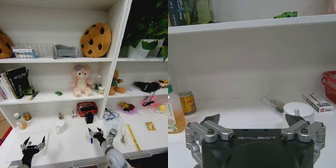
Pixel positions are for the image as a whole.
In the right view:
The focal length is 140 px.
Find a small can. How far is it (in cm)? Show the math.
Position in the image: (187, 102)
Opposite edges: (185, 91), (191, 113)
Span in the image = √((191 - 185)² + (113 - 91)²) = 23 px
Physical span ≈ 9.6 cm
Distance = focal length · physical span / span in the image = 140 · 9.6 / 23 = 58.4 cm
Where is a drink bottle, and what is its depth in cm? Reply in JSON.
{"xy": [169, 104], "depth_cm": 45.0}
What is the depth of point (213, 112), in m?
0.61
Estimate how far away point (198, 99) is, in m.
0.74
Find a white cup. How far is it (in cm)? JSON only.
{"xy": [297, 111], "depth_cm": 36.1}
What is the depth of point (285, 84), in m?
0.71
